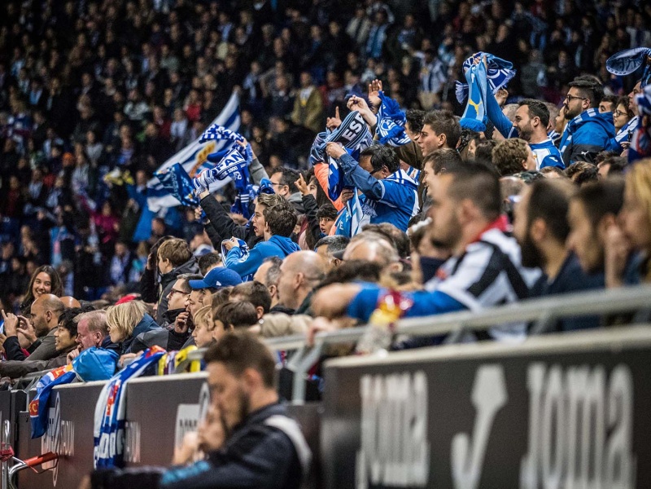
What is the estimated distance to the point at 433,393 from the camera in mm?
6754

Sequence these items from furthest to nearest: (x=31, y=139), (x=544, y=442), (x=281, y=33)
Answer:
(x=31, y=139) > (x=281, y=33) > (x=544, y=442)

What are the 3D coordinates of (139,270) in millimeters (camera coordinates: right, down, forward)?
(-2842, 392, 32187)

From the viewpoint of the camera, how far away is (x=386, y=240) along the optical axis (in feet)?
34.8

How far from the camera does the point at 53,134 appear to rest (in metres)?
41.0

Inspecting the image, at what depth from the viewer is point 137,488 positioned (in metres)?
8.73

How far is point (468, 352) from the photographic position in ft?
20.9

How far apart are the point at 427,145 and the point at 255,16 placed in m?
21.7

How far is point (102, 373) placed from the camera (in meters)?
14.0

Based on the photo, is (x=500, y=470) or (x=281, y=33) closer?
(x=500, y=470)

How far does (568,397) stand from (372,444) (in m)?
1.97

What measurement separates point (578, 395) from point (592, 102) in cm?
1171

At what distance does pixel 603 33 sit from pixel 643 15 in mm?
820

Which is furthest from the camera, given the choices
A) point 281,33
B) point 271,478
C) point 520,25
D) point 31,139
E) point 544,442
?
point 31,139

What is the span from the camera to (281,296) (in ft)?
37.4

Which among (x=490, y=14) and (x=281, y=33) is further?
(x=281, y=33)

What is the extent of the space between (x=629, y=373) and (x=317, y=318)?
3402 millimetres

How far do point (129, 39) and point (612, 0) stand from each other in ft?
55.1

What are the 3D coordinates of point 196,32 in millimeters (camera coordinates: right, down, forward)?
(-2436, -4004, 39781)

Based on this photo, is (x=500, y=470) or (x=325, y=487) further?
(x=325, y=487)

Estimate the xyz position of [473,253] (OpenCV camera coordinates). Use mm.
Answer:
(536, 31, 7645)

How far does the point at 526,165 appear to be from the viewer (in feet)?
41.3

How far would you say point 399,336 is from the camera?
7.82 metres
